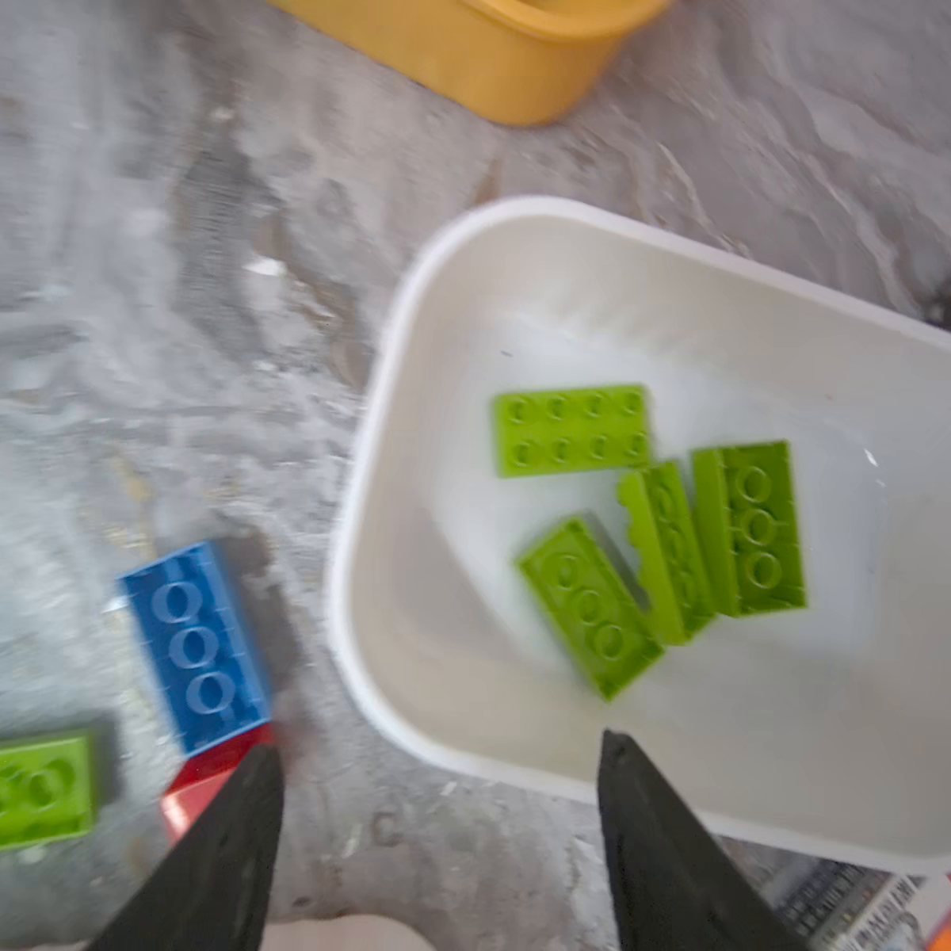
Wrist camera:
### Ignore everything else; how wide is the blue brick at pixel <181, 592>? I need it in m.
0.034

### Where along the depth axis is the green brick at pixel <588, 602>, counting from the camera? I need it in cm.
21.4

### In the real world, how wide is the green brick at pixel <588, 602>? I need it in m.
0.032

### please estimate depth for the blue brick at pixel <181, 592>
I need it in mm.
189

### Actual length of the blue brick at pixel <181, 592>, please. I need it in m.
0.064

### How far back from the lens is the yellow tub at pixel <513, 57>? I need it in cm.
18.6

